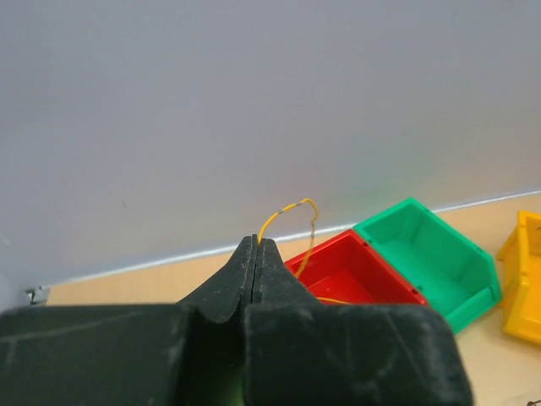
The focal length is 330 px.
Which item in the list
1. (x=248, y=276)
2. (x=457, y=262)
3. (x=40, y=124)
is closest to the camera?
(x=248, y=276)

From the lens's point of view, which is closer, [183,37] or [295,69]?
[183,37]

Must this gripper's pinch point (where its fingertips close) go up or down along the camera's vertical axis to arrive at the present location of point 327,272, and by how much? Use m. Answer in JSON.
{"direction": "down", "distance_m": 0.082}

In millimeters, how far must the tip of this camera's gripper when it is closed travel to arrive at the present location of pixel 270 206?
378

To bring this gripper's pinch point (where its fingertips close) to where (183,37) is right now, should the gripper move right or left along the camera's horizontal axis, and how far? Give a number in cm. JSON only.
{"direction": "left", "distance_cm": 8.6}

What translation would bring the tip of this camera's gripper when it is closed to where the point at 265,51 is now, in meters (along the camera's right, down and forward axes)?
(-0.003, -0.189, 0.213)

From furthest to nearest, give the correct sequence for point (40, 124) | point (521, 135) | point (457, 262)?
point (521, 135)
point (457, 262)
point (40, 124)

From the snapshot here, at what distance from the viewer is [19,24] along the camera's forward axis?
11.96 inches

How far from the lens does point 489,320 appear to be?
1.474 ft

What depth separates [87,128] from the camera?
0.38 metres

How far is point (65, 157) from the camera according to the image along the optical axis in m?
0.40

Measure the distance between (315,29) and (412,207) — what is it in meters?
0.30

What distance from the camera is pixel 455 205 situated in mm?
609

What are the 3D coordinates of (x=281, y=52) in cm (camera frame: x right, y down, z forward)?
(0.9, -17.3, 36.7)

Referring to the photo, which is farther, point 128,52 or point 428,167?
point 428,167

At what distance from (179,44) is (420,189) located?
1.435ft

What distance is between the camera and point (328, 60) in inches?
15.09

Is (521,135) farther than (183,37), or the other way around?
(521,135)

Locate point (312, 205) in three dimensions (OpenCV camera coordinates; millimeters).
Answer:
(63, -4, 527)

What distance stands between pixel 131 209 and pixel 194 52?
242 millimetres

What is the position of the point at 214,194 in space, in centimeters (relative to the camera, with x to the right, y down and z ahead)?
(-8.6, -2.0, 48.7)

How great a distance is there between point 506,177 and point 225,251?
51.8 cm

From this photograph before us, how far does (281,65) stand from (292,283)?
0.34 m

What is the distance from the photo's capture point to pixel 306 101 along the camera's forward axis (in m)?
0.41

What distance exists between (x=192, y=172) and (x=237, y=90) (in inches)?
5.09

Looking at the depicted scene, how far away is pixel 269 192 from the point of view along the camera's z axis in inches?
19.91

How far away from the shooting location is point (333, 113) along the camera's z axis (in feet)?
1.42
